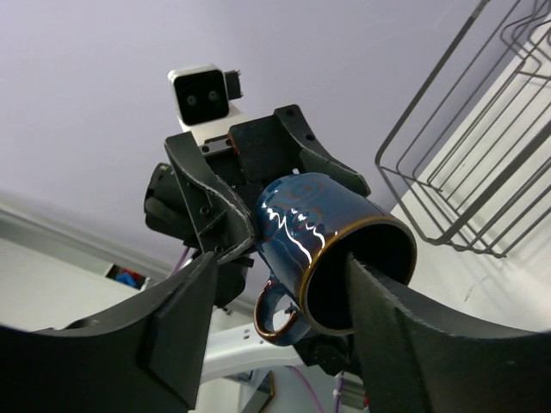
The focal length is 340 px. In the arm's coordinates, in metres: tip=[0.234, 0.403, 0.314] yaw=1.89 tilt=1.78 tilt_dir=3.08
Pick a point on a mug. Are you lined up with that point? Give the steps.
Mug: at (312, 221)
Spot straight below the gripper: (287, 256)
Error right in the image ≈ 0.018 m
Error up in the image ≈ 0.006 m
Image right, in the arm's axes = (cos(yaw), sin(yaw)) = (cos(1.89), sin(1.89)) = (-0.314, 0.949)
Image up, in the arm's axes = (-sin(yaw), cos(yaw)) = (-0.949, -0.314)
Move = error right × image right + error up × image up = 0.018 × (-0.314, 0.949) + 0.006 × (-0.949, -0.314) = (-0.011, 0.015) m
Goal = tip + move = (0.234, 0.403) + (-0.011, 0.015) = (0.223, 0.418) m
Length of the move = √((-0.011)² + 0.015²) = 0.019 m
Lined up (within 0.02 m)? 0.019 < 0.02, so yes
